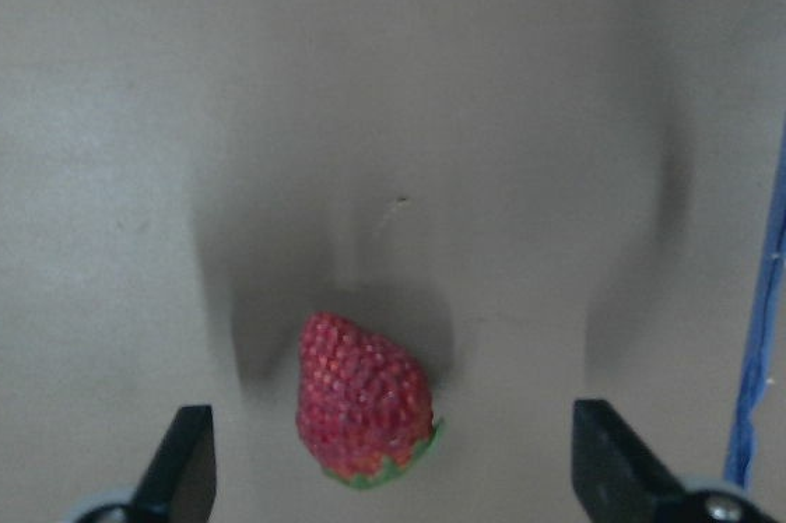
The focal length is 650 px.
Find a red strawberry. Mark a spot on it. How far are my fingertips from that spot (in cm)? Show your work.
Where the fingertips would meet: pixel (390, 423), depth ≈ 16.0 cm
Red strawberry: pixel (364, 397), depth ≈ 13.7 cm
Ahead = object depth - fingertip depth = 13.7 - 16.0 = -2.3 cm
Right of the fingertips ≈ -0.7 cm
Down from the fingertips ≈ -1.4 cm
Straight-line distance = √(ahead² + right² + down²) = √((-2.3)² + (-0.7)² + (-1.4)²) = 2.8 cm
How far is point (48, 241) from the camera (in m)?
0.148
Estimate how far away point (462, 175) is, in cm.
14.8
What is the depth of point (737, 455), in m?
0.174
